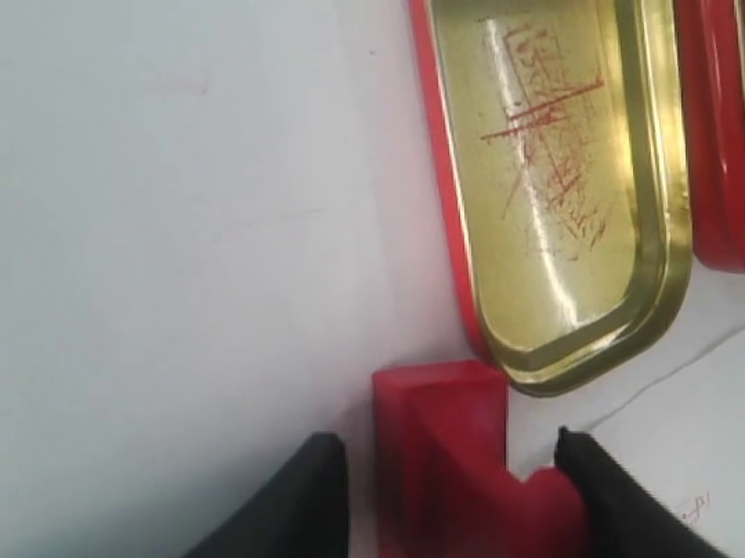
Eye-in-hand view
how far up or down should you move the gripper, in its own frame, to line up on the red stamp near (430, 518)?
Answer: Roughly 0.005m down.
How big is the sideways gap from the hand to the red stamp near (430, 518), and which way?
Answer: About 0.003m to the left, I think.
